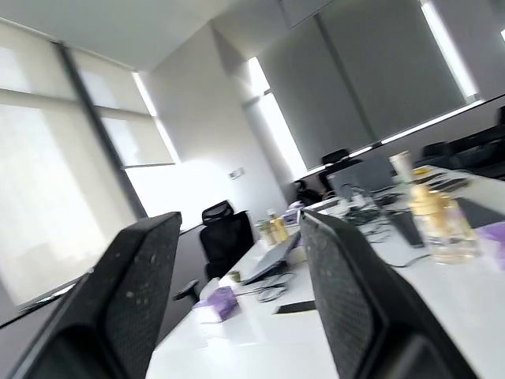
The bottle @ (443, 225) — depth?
53.7cm
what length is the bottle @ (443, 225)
18.8cm
